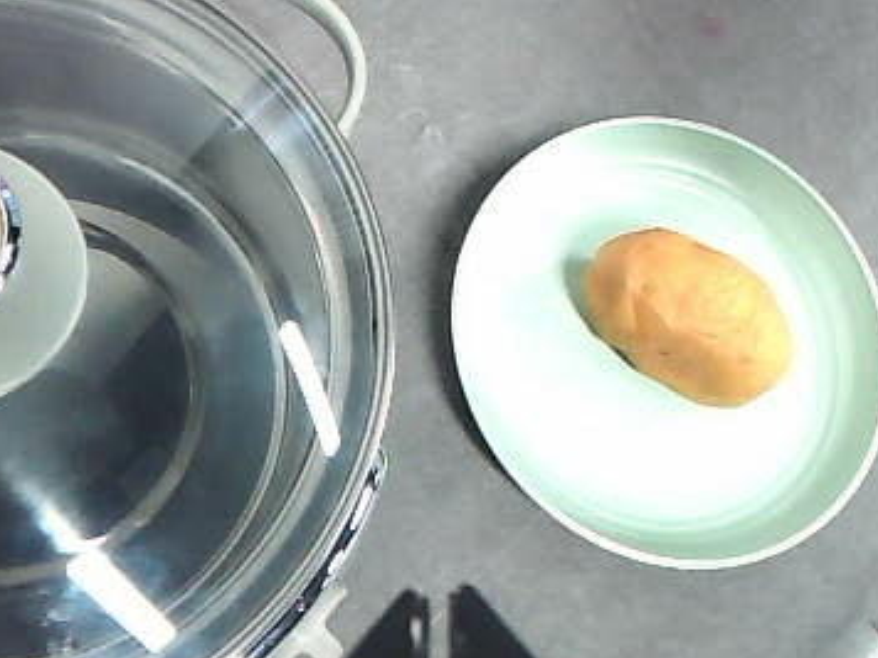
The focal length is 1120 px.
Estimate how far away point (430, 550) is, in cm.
46.2
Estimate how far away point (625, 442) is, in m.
0.49
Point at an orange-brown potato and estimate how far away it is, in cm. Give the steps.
Position in the image: (694, 316)
Edge pixels: (592, 261), (786, 369)
Span in the image = √((786 - 592)² + (369 - 261)²) = 222 px
Real span ≈ 9.3 cm
Distance from the camera = focal length × real span / span in the image = 1120 × 9.3 / 222 = 46.9 cm
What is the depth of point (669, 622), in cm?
47.5
